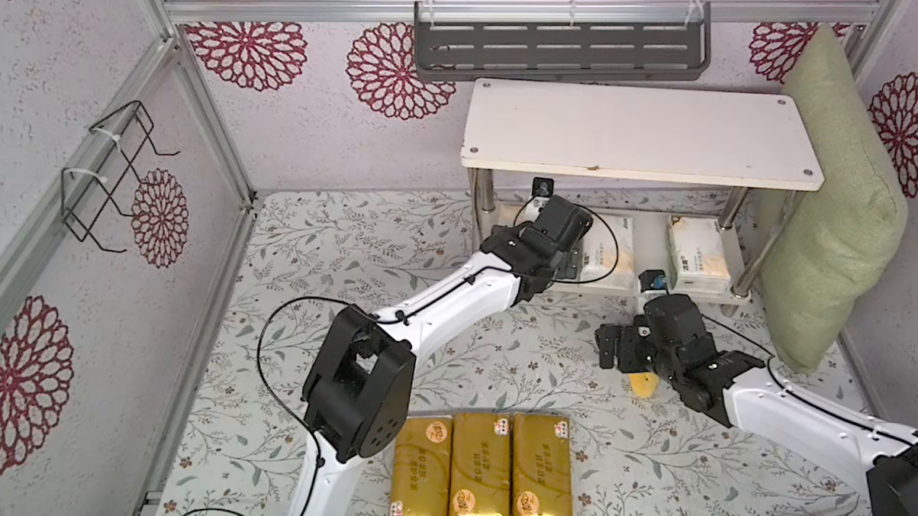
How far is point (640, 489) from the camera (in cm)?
84.8
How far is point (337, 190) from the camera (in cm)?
125.9
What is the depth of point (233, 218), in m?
1.26
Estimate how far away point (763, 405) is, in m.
0.58
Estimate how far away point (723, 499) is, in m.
0.84
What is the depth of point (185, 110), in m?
1.06
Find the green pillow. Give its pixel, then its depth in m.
(829, 243), 0.775 m
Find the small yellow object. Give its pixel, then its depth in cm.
(644, 385), 92.9 cm
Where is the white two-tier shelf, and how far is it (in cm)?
(699, 137), 83.8 cm
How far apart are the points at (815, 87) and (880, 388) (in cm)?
53.9
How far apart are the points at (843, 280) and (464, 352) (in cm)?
59.3
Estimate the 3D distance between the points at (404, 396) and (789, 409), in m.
0.37
